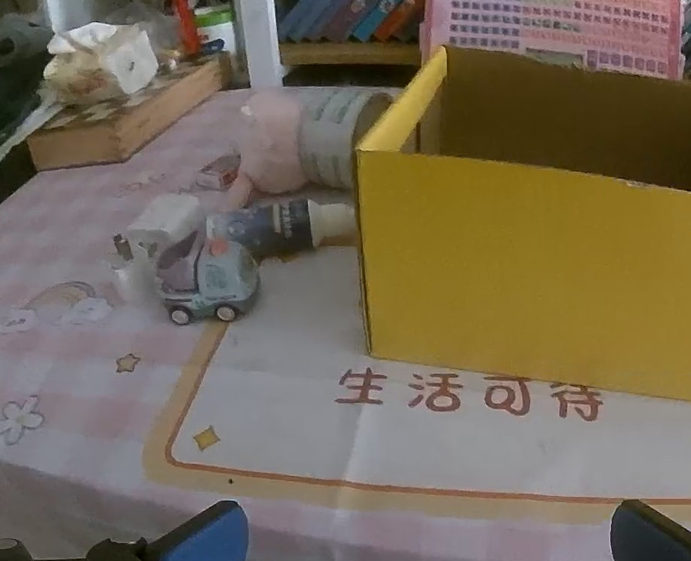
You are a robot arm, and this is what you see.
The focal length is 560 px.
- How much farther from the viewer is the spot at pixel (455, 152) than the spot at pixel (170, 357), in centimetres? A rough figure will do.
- 12 centimeters.
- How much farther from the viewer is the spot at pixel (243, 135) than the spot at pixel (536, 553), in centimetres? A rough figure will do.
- 24 centimeters.
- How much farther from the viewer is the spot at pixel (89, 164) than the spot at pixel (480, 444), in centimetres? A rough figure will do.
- 35 centimeters.
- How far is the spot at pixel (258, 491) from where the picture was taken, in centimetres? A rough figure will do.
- 24 centimeters.
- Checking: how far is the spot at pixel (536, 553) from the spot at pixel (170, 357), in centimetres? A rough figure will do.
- 23 centimeters.
